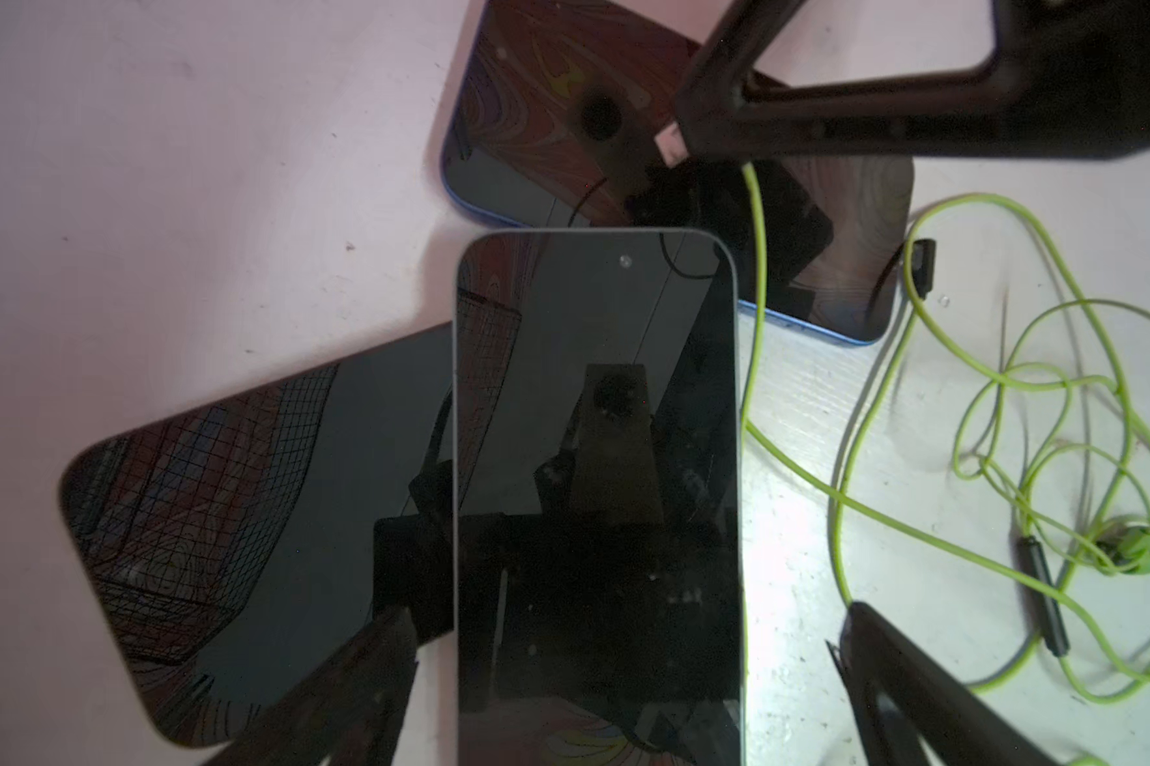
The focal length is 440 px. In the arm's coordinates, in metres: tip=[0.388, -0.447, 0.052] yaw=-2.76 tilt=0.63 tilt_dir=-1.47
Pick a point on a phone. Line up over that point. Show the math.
Phone: pixel (595, 340)
Spot straight below the gripper: (608, 595)
Gap right in the image ≈ -0.004 m
Gap up in the image ≈ 0.065 m
Image right, in the arm's axes = (cos(yaw), sin(yaw)) = (cos(-2.76), sin(-2.76)) = (-0.928, -0.372)
Image up, in the arm's axes = (-sin(yaw), cos(yaw)) = (0.372, -0.928)
Move = gap right × image right + gap up × image up = -0.004 × (-0.928, -0.372) + 0.065 × (0.372, -0.928) = (0.028, -0.059) m
Goal = tip + move = (0.388, -0.447) + (0.028, -0.059) = (0.416, -0.506) m
Length of the move = √(0.028² + (-0.059)²) = 0.065 m
Lined up to begin with (within 0.02 m)? 0.065 ≥ 0.02, so no
